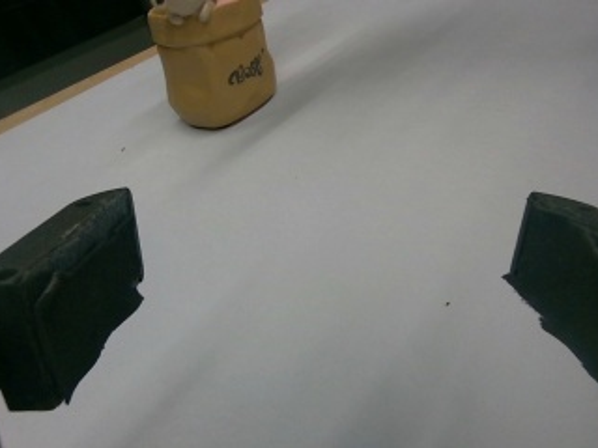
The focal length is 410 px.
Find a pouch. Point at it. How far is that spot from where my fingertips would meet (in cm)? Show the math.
Where the fingertips would meet: pixel (333, 231), depth ≈ 11.2 cm
Pouch: pixel (213, 62), depth ≈ 26.7 cm
Forward = object depth - fingertip depth = 26.7 - 11.2 = 15.5 cm
Right of the fingertips ≈ -6.5 cm
Down from the fingertips ≈ -10.9 cm
Total distance = √(forward² + right² + down²) = √(15.5² + (-6.5)² + (-10.9)²) = 20.0 cm
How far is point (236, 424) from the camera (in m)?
0.141
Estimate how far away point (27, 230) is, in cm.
24.5
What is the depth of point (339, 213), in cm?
21.2
